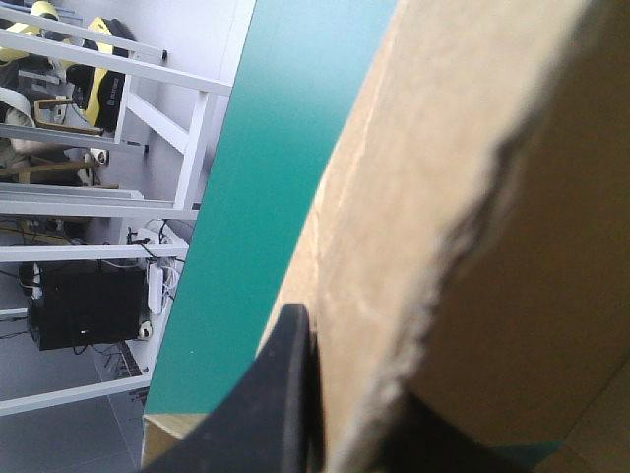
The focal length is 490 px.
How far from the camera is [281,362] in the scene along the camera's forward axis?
88 mm

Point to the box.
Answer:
(472, 197)

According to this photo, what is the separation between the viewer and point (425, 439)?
65 mm
